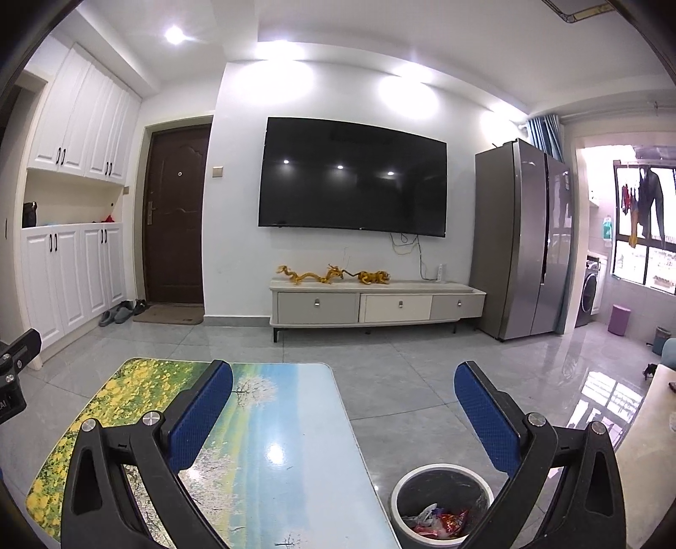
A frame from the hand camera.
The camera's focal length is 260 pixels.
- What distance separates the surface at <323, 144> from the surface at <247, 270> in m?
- Roughly 1.15 m.
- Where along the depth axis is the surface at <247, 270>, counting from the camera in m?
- 1.96 m or so.
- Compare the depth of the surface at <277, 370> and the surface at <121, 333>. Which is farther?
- The surface at <121, 333>, by depth.
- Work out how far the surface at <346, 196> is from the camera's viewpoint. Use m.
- Approximately 1.92 m.
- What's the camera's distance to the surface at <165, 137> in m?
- Estimated at 2.00 m.
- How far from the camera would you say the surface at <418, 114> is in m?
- About 1.94 m.
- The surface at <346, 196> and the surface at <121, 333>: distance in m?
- Somewhere around 2.18 m.
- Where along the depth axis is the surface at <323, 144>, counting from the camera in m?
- Its depth is about 1.78 m.
